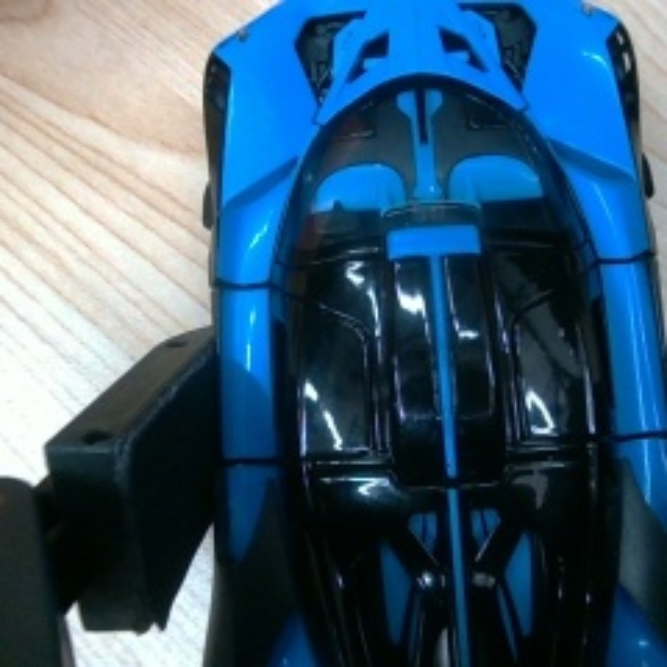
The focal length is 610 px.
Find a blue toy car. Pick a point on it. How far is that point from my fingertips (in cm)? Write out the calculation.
Where the fingertips would meet: at (457, 379), depth: about 11.2 cm
Blue toy car: at (454, 529), depth: about 7.0 cm
Forward = object depth - fingertip depth = 7.0 - 11.2 = -4.2 cm
Right of the fingertips: about -0.4 cm
Down from the fingertips: about 1.4 cm
Straight-line distance = sqrt(forward^2 + right^2 + down^2) = sqrt((-4.2)^2 + (-0.4)^2 + 1.4^2) = 4.4 cm
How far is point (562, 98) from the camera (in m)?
0.082
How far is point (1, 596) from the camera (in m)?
0.048
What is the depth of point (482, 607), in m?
0.069
